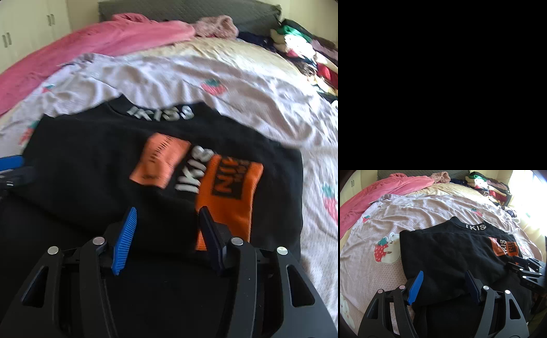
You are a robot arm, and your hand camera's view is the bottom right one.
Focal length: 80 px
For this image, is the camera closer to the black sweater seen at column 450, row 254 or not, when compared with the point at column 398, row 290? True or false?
false
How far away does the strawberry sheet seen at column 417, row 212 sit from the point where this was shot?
The camera is 9.6 inches from the strawberry sheet seen at column 417, row 212.
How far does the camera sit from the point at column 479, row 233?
Approximately 8.8 inches.
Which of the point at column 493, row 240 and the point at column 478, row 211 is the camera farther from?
The point at column 478, row 211 is farther.
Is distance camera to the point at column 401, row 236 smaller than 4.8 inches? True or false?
false
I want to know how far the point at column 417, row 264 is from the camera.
5.1 inches from the camera.
